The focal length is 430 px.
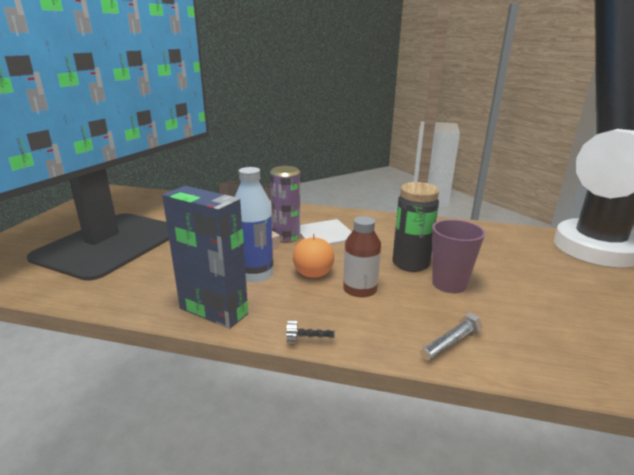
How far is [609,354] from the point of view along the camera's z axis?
52.8 centimetres

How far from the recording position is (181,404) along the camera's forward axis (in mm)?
1604

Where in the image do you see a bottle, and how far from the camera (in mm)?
(361, 259), 607 mm

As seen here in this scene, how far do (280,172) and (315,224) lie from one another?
15.9cm

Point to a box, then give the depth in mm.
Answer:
(208, 254), 528 mm

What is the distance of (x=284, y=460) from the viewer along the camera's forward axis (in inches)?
55.17

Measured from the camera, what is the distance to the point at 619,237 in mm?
727

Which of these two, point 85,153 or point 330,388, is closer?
point 85,153

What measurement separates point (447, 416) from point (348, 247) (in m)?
1.229

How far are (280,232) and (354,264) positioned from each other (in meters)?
0.214

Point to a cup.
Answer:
[455, 253]

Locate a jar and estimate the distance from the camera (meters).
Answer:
(415, 226), 0.662 meters

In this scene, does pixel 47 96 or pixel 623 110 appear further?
pixel 623 110

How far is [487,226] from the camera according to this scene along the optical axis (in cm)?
87.6

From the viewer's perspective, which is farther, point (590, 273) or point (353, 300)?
point (590, 273)

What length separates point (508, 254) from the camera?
0.764 m

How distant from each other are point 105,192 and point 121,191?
0.303 m

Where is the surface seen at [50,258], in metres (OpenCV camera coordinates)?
(-0.443, 0.035, 0.712)

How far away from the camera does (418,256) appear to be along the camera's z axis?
68.4 centimetres

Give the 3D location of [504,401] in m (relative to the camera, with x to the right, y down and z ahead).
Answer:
(0.206, 0.181, 0.471)

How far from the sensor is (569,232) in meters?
0.768
